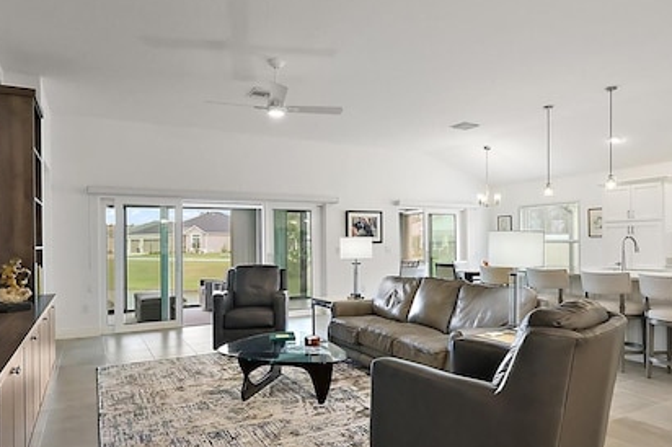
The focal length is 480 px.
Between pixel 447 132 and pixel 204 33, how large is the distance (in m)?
4.52

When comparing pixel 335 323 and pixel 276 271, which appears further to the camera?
pixel 276 271

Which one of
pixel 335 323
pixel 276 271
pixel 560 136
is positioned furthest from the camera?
pixel 560 136

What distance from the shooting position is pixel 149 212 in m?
7.01

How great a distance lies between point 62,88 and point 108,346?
2966 mm

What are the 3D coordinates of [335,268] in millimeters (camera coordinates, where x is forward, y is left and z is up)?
(8356, 13, -789)

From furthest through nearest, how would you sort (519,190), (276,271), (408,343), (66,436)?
(519,190)
(276,271)
(408,343)
(66,436)

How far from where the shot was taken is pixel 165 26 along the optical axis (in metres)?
3.95

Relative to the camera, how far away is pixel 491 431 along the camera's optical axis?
1.85 m

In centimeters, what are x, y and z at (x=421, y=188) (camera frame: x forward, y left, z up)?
(934, -165, 66)

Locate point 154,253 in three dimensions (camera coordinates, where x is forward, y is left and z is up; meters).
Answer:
(6.97, 2.61, -0.44)

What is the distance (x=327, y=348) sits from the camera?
3.79 m

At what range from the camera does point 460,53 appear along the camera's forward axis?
4.50 metres

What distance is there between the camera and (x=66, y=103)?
5.98 m

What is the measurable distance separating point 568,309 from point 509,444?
0.57m

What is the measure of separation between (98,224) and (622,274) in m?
6.32

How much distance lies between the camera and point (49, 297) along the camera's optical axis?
4.60 meters

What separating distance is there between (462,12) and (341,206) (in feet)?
16.5

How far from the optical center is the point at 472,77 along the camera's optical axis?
5.14 meters

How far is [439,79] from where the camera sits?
5.20 m

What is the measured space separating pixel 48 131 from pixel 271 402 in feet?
14.7

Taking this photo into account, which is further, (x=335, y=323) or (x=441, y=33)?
(x=335, y=323)

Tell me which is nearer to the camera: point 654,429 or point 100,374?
point 654,429
